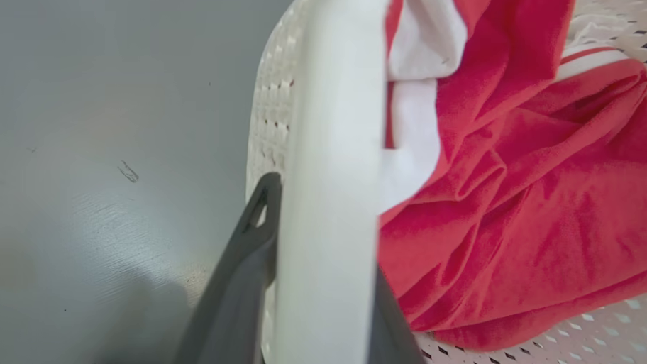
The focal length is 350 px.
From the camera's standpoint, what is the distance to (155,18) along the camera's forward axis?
0.939ft

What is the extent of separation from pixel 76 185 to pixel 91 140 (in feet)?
0.154

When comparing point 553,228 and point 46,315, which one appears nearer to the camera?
point 553,228

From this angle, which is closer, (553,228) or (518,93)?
(518,93)

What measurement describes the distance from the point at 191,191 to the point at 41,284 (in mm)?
179

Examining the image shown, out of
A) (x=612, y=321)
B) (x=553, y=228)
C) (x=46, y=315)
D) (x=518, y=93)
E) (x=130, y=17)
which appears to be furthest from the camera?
(x=46, y=315)

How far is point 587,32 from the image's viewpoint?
0.206m

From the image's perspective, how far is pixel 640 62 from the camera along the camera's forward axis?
19.9cm

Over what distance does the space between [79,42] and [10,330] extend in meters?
0.307

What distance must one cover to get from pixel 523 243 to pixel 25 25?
0.389 metres

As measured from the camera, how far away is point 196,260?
37.6 centimetres

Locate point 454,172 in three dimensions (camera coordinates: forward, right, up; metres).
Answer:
(0.132, 0.047, 0.004)

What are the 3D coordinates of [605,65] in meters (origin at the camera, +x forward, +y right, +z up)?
(0.195, 0.153, 0.063)

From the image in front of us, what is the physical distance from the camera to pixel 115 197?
12.73 inches

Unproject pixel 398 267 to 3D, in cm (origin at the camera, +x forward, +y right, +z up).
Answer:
(14.7, 3.0, -3.5)

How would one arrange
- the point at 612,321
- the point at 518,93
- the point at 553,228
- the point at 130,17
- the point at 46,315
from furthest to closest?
the point at 46,315, the point at 130,17, the point at 612,321, the point at 553,228, the point at 518,93

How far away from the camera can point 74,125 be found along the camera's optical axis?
289 mm

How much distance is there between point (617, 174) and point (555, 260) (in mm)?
59

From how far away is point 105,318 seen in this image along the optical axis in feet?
1.180

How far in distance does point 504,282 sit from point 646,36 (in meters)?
0.161

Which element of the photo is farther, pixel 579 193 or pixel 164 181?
pixel 164 181

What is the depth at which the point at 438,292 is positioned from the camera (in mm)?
166

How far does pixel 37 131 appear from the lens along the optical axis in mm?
278
